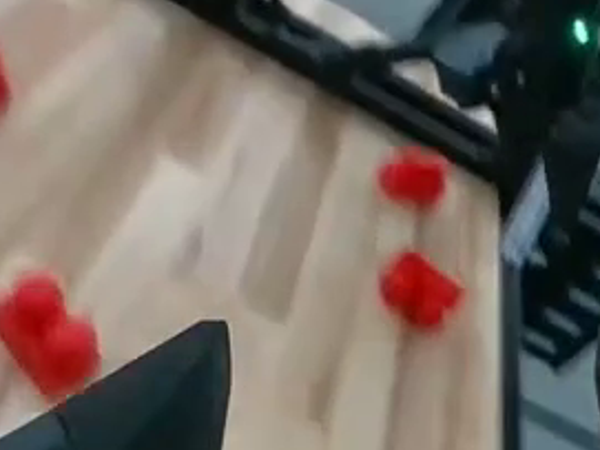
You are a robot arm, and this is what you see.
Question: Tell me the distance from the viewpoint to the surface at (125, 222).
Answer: Measured from the camera, the surface at (125, 222) is 503 millimetres away.

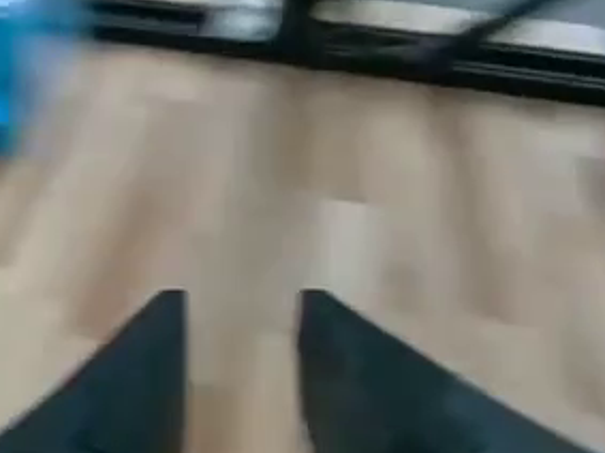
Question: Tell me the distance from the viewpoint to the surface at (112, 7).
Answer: Measured from the camera, the surface at (112, 7) is 739 millimetres away.

